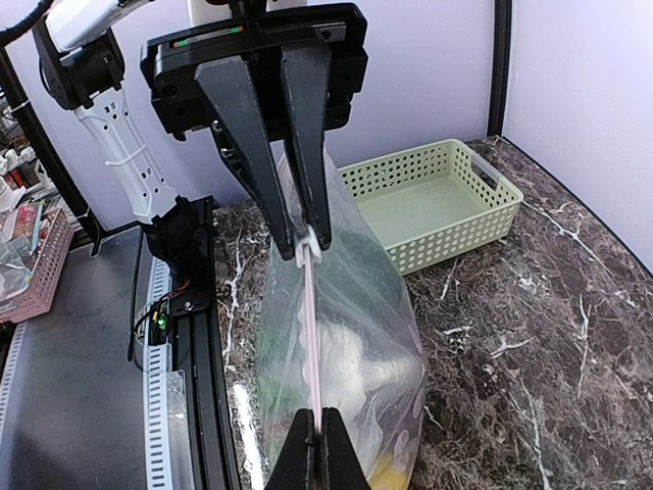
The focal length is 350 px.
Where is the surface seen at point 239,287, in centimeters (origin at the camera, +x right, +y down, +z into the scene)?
(-12.4, 6.7, 54.9)

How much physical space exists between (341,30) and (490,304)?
1.423 feet

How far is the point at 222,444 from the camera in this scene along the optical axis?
0.374 metres

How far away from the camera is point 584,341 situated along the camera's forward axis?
37.5 cm

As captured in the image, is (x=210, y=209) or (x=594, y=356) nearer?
(x=594, y=356)

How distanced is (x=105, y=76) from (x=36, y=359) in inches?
20.62

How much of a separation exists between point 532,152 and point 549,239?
292 millimetres

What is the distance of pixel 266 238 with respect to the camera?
0.618 metres

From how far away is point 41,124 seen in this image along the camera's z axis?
0.517m

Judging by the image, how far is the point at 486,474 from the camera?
0.298 m

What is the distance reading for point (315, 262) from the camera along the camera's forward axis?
0.130m

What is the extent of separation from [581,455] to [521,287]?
0.260 metres

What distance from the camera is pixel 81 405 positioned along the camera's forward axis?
1.375 ft

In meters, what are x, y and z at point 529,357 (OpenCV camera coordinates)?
(0.277, 0.146, 0.383)

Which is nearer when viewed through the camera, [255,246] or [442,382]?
[442,382]

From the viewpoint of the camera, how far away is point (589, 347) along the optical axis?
14.46 inches

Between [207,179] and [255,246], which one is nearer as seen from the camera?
[255,246]
